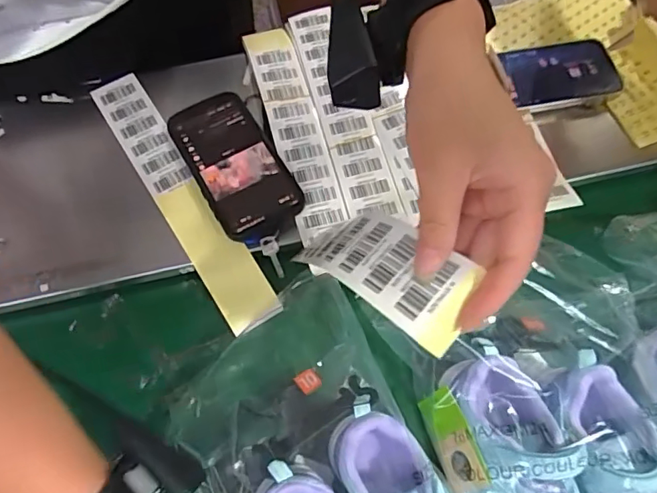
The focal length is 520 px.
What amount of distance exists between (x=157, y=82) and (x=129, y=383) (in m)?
0.341

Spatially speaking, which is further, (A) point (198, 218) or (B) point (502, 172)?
(A) point (198, 218)

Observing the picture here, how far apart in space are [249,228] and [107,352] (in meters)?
0.172

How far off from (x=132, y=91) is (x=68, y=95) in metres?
0.067

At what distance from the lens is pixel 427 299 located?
0.275 m

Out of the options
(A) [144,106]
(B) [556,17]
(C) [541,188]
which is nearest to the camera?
(C) [541,188]

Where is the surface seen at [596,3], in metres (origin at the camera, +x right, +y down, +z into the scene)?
(0.300, -0.273, 0.617)

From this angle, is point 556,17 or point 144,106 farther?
point 556,17

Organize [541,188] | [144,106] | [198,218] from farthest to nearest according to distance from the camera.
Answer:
[144,106]
[198,218]
[541,188]

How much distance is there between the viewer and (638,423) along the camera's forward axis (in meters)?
0.395

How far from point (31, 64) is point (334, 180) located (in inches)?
13.59

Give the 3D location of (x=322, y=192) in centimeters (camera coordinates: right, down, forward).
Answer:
(-0.6, -5.2, 50.7)

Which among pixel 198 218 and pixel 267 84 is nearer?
pixel 198 218

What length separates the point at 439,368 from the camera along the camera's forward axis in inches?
16.69

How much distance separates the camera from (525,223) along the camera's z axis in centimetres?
25.6

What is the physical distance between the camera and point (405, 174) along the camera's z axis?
1.677 feet

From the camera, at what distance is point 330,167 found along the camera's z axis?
51.6 cm

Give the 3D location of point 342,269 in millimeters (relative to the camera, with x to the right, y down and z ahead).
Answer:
(8, 14, 312)

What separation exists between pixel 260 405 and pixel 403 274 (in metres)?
0.225

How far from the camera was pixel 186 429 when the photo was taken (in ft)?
1.419

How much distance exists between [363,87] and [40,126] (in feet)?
1.356

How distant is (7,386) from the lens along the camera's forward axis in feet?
0.975

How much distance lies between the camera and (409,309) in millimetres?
276
